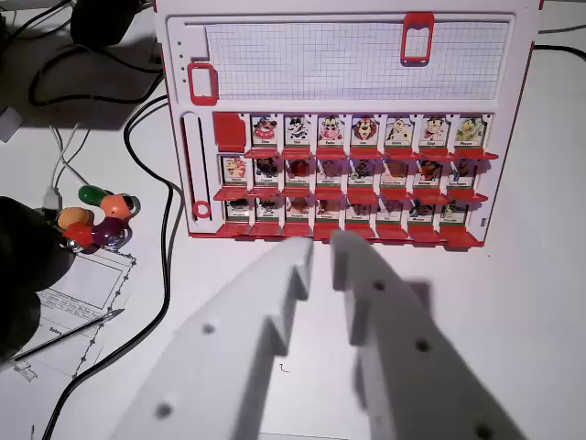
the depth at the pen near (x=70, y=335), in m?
Approximately 0.312 meters
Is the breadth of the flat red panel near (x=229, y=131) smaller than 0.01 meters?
No
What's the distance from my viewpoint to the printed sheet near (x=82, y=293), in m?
Approximately 0.328 meters
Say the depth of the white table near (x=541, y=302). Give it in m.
Approximately 0.303 meters
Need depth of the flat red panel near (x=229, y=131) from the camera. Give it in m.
Approximately 0.293 meters
